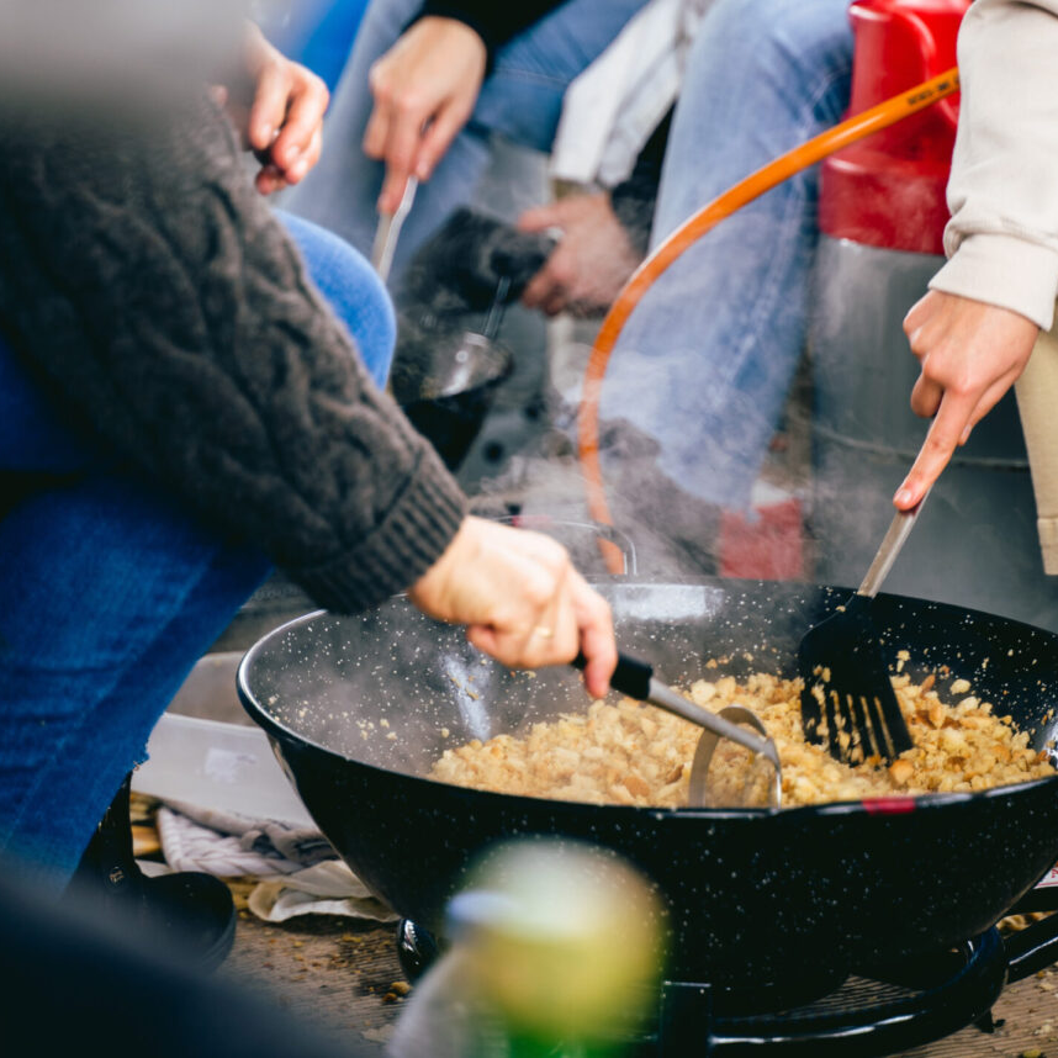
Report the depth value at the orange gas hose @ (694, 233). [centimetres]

Roughly 128.7cm from the viewpoint.

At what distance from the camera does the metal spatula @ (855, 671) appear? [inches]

The metal spatula @ (855, 671) sits about 41.2in away.

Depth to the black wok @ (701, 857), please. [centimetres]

The camera is 81.5cm from the black wok @ (701, 857).

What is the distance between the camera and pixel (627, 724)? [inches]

Roughly 43.2in from the viewpoint.

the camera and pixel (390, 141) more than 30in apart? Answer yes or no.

Yes

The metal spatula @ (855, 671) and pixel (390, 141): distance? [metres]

They're about 0.665m apart.

